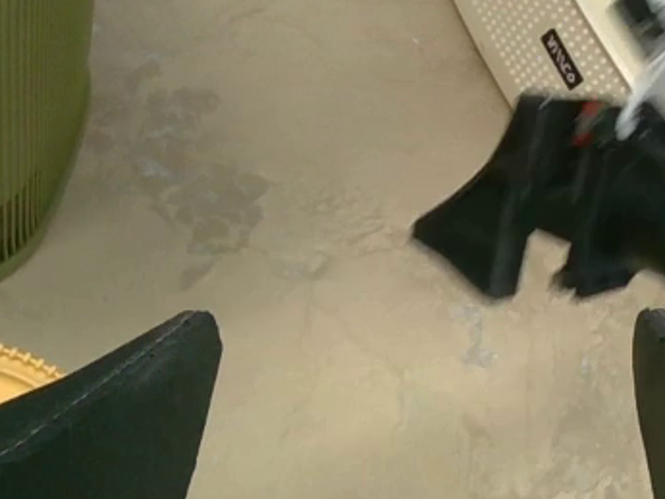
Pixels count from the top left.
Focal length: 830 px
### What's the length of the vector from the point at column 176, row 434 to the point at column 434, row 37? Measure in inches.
29.3 in

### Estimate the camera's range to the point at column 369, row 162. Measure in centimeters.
74.3 cm

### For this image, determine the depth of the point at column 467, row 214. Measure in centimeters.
40.3 cm

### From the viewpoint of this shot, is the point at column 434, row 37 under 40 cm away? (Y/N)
N

